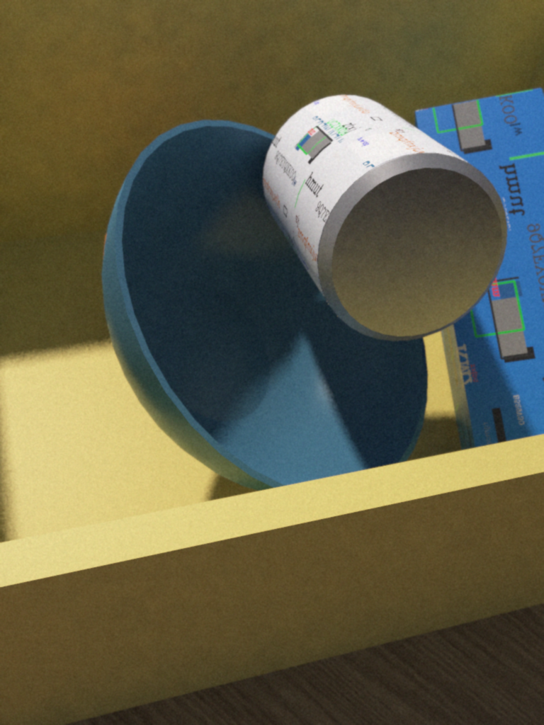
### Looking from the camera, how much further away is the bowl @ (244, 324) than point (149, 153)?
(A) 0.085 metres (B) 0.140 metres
(A)

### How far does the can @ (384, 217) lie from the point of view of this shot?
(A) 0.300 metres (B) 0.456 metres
(A)

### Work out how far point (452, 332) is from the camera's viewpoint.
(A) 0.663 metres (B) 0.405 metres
(B)

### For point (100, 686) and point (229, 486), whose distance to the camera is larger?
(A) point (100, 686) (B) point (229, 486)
(B)

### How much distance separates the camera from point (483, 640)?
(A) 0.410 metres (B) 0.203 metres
(A)

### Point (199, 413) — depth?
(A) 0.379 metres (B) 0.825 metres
(A)

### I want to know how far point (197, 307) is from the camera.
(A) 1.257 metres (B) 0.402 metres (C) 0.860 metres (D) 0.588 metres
(B)

